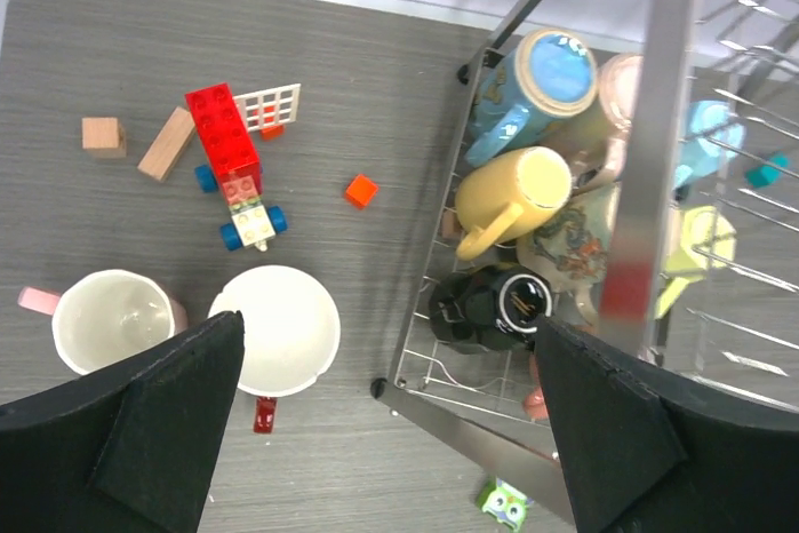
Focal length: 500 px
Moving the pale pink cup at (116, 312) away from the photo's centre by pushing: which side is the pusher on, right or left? right
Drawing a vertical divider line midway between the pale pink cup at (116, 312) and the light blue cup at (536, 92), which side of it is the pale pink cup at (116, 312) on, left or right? left
